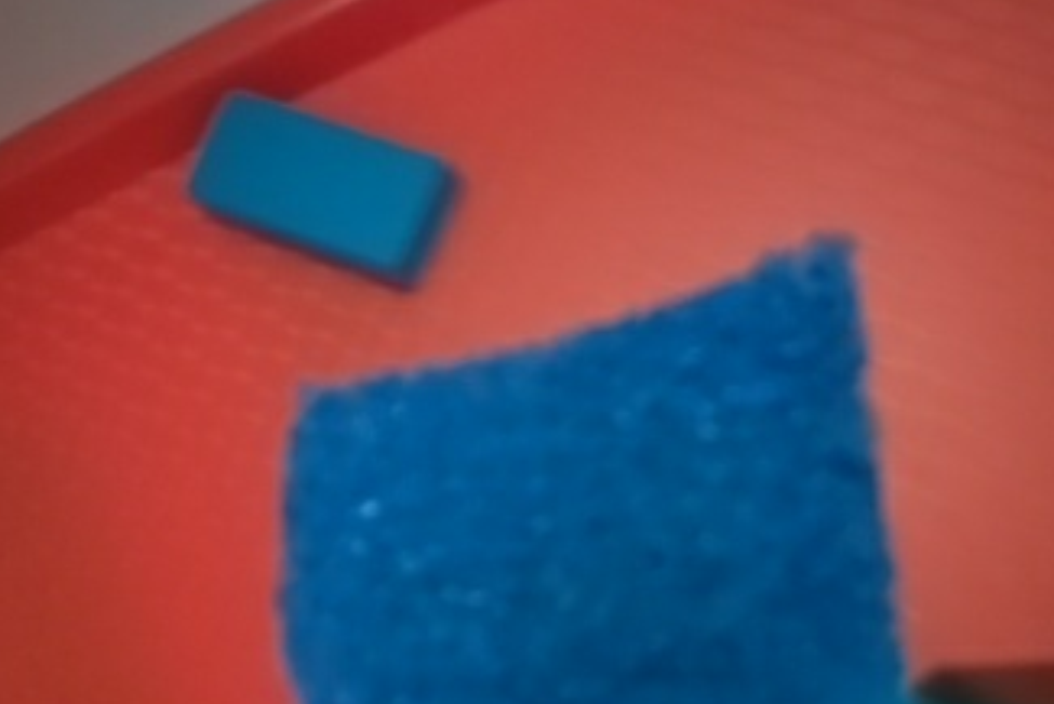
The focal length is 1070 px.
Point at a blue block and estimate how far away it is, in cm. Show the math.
Position in the image: (290, 176)
Opposite edges: (299, 245), (344, 126)
Apparent size = sqrt((344 - 299)**2 + (245 - 126)**2) = 127 px
True size ~ 3.0 cm
Distance = focal length * true size / apparent size = 1070 * 3.0 / 127 = 25.3 cm
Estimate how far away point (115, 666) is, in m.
0.255
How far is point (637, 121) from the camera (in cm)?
25.1
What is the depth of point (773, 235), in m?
0.243
